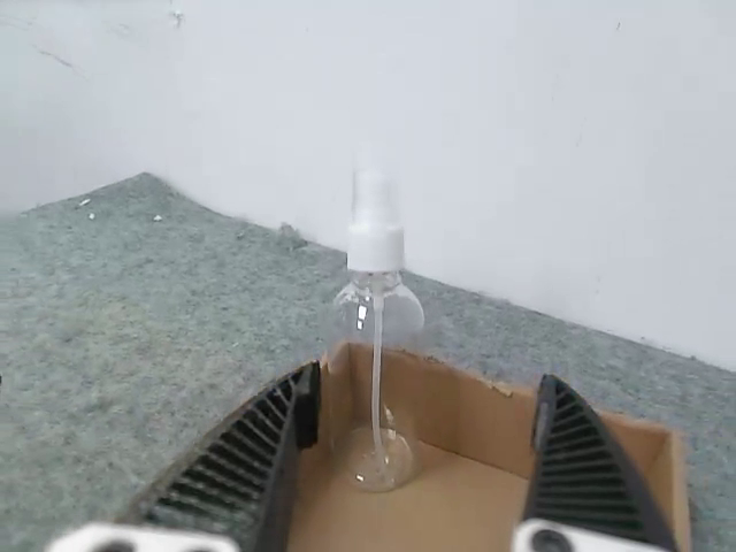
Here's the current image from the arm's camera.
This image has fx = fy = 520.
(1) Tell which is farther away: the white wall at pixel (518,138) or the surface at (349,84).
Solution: It would be the surface at (349,84).
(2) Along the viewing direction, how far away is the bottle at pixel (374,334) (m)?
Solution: It's 0.218 meters away.
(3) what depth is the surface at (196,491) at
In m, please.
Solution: Depth: 0.085 meters.
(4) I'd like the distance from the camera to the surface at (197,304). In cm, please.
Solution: 39.4 centimeters, roughly.
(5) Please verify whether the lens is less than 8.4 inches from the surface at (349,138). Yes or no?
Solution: no
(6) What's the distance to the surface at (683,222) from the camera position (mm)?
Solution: I'd estimate 319 millimeters.
